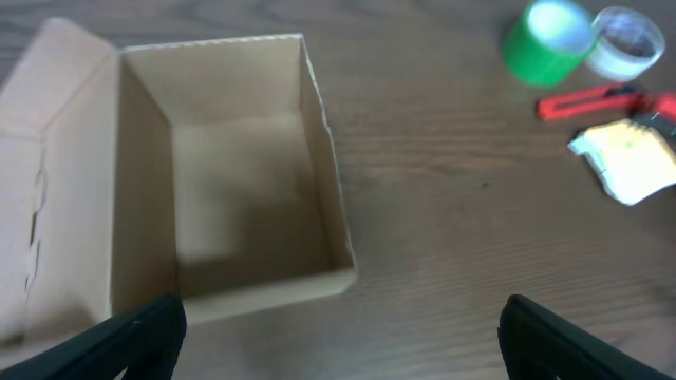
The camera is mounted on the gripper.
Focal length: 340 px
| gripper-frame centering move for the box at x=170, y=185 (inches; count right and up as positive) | -6.0, -2.3 |
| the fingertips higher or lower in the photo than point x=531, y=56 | lower |
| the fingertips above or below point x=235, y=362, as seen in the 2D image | above |
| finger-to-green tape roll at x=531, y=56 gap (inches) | 15.8 |
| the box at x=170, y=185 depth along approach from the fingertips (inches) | 8.0 |
